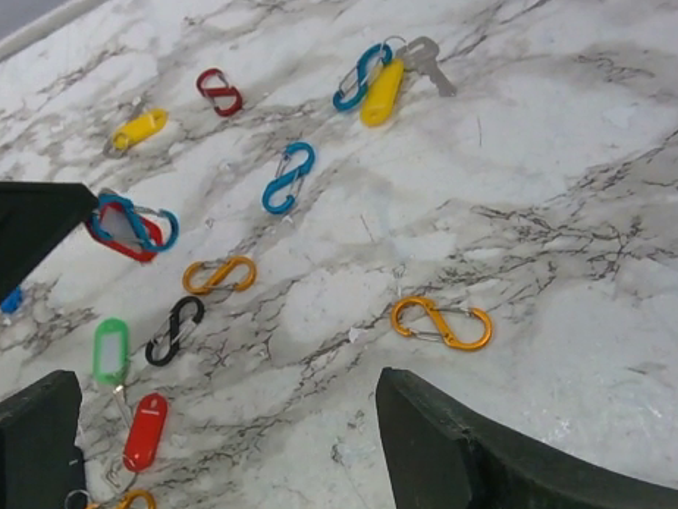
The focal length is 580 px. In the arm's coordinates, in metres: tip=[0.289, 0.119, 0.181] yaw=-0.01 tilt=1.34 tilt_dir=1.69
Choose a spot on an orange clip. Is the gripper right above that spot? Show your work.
Orange clip: at (219, 267)
Spot straight below the gripper: (393, 470)
Error right in the image ≈ -0.097 m
Error up in the image ≈ 0.136 m
Image right, in the arm's axes = (cos(yaw), sin(yaw)) = (cos(-0.01), sin(-0.01)) = (1.000, -0.010)
Image up, in the arm's axes = (-sin(yaw), cos(yaw)) = (0.010, 1.000)
Move = error right × image right + error up × image up = -0.097 × (1.000, -0.010) + 0.136 × (0.010, 1.000) = (-0.096, 0.137) m
New position = tip + move = (0.289, 0.119) + (-0.096, 0.137) = (0.193, 0.256) m
Distance to move = √((-0.096)² + 0.137²) = 0.167 m
Lined up (within 0.02 m)? 0.167 ≥ 0.02, so no
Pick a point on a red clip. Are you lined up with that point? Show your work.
Red clip: at (144, 436)
Spot straight below the gripper: (393, 470)
Error right in the image ≈ -0.147 m
Error up in the image ≈ 0.031 m
Image right, in the arm's axes = (cos(yaw), sin(yaw)) = (cos(-0.01), sin(-0.01)) = (1.000, -0.010)
Image up, in the arm's axes = (-sin(yaw), cos(yaw)) = (0.010, 1.000)
Move = error right × image right + error up × image up = -0.147 × (1.000, -0.010) + 0.031 × (0.010, 1.000) = (-0.147, 0.032) m
New position = tip + move = (0.289, 0.119) + (-0.147, 0.032) = (0.142, 0.151) m
Distance to move = √((-0.147)² + 0.032²) = 0.150 m
Lined up (within 0.02 m)? 0.150 ≥ 0.02, so no
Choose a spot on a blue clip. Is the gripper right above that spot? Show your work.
Blue clip: at (285, 176)
Spot straight below the gripper: (393, 470)
Error right in the image ≈ -0.046 m
Error up in the image ≈ 0.187 m
Image right, in the arm's axes = (cos(yaw), sin(yaw)) = (cos(-0.01), sin(-0.01)) = (1.000, -0.010)
Image up, in the arm's axes = (-sin(yaw), cos(yaw)) = (0.010, 1.000)
Move = error right × image right + error up × image up = -0.046 × (1.000, -0.010) + 0.187 × (0.010, 1.000) = (-0.044, 0.187) m
New position = tip + move = (0.289, 0.119) + (-0.044, 0.187) = (0.245, 0.306) m
Distance to move = √((-0.044)² + 0.187²) = 0.192 m
Lined up (within 0.02 m)? 0.192 ≥ 0.02, so no
